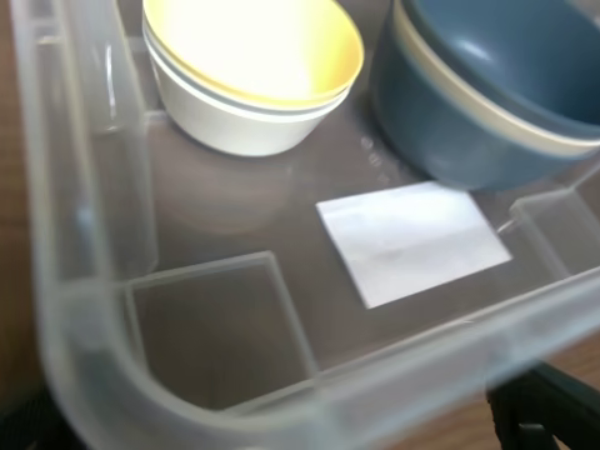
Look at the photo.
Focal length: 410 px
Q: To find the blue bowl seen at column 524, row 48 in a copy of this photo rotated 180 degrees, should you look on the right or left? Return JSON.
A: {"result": "left"}
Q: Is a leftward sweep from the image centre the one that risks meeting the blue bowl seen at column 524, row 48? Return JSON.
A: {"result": "no"}
